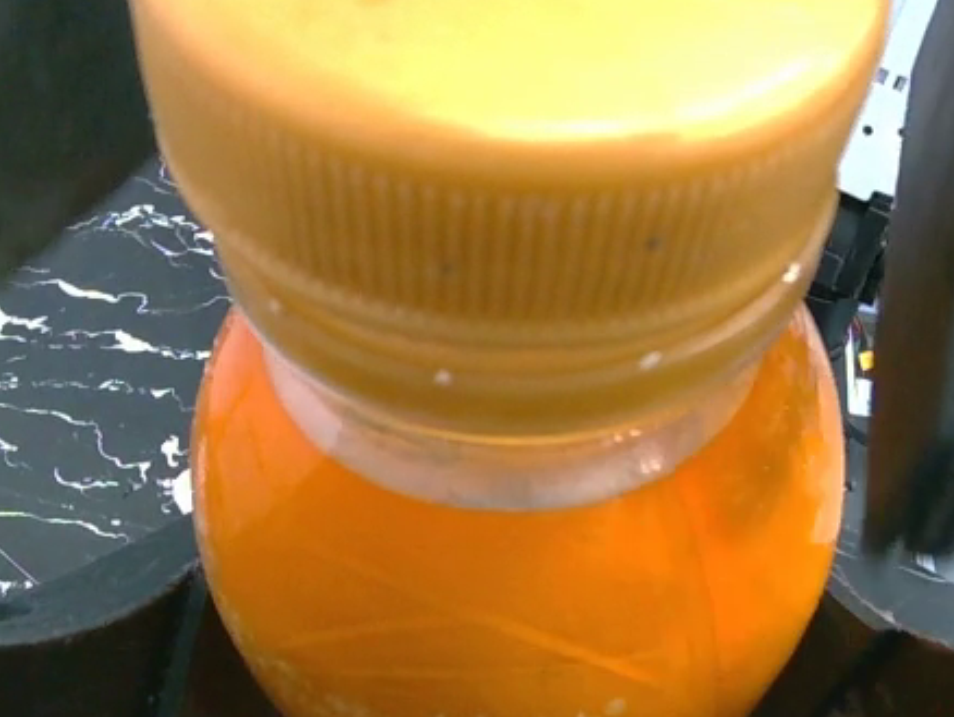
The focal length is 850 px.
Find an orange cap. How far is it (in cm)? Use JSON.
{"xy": [504, 94], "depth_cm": 4.2}
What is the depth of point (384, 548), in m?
0.069
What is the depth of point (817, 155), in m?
0.047
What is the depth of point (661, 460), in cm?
6.7
